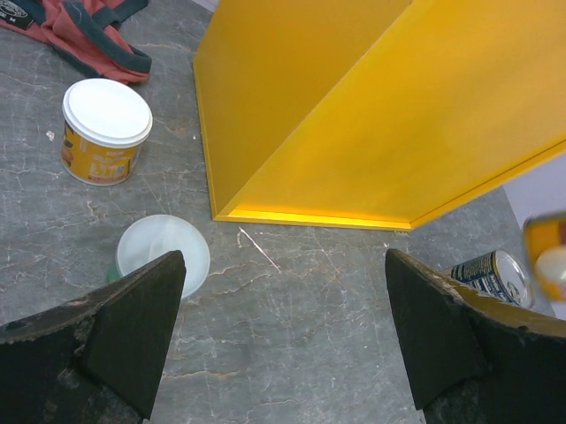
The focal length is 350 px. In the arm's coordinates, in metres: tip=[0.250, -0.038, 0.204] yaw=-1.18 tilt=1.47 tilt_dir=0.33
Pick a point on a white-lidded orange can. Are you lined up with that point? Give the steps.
White-lidded orange can: at (109, 119)
Spot straight below the gripper: (160, 342)
Gap right in the picture ~ -0.090 m
Gap up in the picture ~ 0.147 m
Picture right, in the arm's axes = (cos(yaw), sin(yaw)) = (cos(-1.18), sin(-1.18)) = (0.381, -0.925)
Picture up, in the arm's axes = (-sin(yaw), cos(yaw)) = (0.925, 0.381)
Move = gap right * picture right + gap up * picture up = -0.090 * (0.381, -0.925) + 0.147 * (0.925, 0.381) = (0.102, 0.139) m
Goal = tip + move = (0.250, -0.038) + (0.102, 0.139) = (0.352, 0.101) m
Distance to move = sqrt(0.102**2 + 0.139**2) = 0.172 m
Lined up (within 0.02 m)? 0.172 >= 0.02, so no
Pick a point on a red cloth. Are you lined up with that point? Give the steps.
Red cloth: at (62, 31)
Spot straight below the gripper: (160, 342)
Gap right in the picture ~ -0.156 m
Gap up in the picture ~ 0.263 m
Picture right, in the arm's axes = (cos(yaw), sin(yaw)) = (cos(-1.18), sin(-1.18)) = (0.381, -0.925)
Picture up, in the arm's axes = (-sin(yaw), cos(yaw)) = (0.925, 0.381)
Move = gap right * picture right + gap up * picture up = -0.156 * (0.381, -0.925) + 0.263 * (0.925, 0.381) = (0.184, 0.245) m
Goal = tip + move = (0.250, -0.038) + (0.184, 0.245) = (0.434, 0.207) m
Distance to move = sqrt(0.184**2 + 0.245**2) = 0.306 m
Lined up (within 0.02 m)? 0.306 >= 0.02, so no
